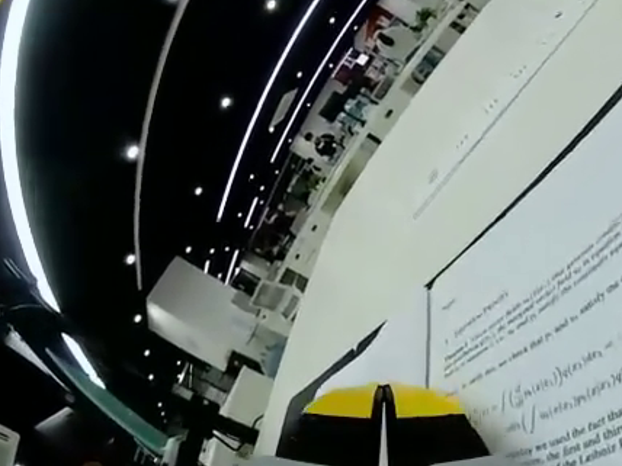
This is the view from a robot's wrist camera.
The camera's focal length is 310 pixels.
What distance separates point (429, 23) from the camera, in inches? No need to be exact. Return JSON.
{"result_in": 159}
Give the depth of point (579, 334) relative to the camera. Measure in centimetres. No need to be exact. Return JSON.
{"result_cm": 7}
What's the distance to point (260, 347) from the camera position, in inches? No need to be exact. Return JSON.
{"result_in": 155}
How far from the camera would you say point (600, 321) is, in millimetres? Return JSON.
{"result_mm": 61}
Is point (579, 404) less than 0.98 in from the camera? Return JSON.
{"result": false}
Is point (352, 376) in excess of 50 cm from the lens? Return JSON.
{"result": false}
